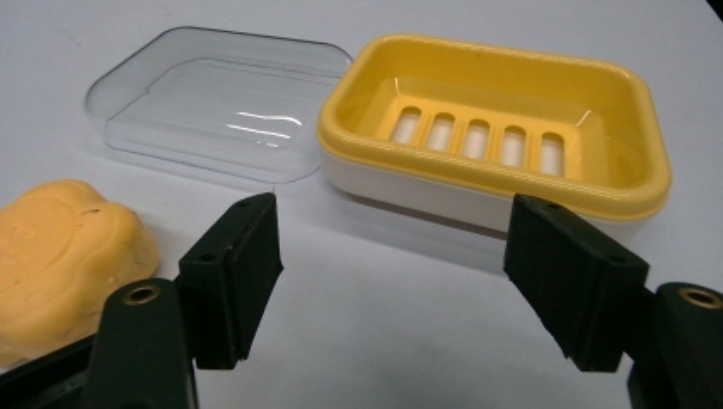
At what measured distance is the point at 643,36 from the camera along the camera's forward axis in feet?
0.85

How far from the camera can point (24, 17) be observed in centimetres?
30.1

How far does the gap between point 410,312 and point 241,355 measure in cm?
7.4

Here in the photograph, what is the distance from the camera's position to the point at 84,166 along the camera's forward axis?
0.612ft

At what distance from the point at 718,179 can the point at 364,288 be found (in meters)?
0.17

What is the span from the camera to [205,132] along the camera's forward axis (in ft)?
0.66

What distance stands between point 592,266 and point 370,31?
0.25 meters

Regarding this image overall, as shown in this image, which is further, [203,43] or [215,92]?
[203,43]

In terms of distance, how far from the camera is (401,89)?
201 mm

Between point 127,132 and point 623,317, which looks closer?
point 623,317

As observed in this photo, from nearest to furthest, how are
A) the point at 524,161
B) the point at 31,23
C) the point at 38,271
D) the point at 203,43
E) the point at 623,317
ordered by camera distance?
the point at 623,317 < the point at 38,271 < the point at 524,161 < the point at 203,43 < the point at 31,23

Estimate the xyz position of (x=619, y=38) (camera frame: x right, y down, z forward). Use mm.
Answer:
(183, -117, 260)

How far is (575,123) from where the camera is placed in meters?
0.18

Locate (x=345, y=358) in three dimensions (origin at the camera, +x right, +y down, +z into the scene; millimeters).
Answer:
(-5, 52, 123)

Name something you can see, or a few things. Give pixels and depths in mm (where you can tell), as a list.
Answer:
- yellow soap dish [502, 128]: 184 mm
- clear lid [212, 103]

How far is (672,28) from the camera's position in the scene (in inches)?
10.52

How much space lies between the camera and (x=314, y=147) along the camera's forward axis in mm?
191

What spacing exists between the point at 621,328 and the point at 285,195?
0.14m
